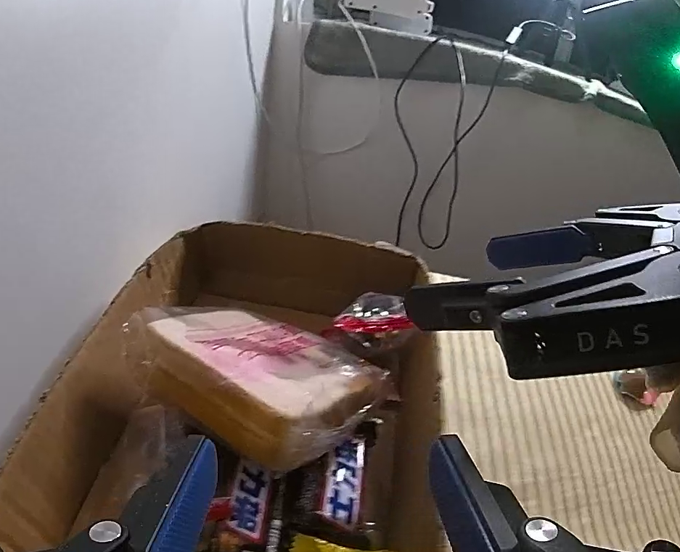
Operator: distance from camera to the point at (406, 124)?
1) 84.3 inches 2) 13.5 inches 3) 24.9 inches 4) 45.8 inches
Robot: 3)
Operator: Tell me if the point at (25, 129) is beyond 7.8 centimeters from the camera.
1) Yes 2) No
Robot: 1)
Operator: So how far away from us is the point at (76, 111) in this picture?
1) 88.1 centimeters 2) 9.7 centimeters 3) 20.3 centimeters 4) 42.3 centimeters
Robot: 3)
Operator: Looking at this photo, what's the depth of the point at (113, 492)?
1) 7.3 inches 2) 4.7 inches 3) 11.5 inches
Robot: 1)
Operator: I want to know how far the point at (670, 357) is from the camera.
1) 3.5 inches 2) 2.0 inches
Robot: 1)
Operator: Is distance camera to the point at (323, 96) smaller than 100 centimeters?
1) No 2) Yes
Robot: 2)
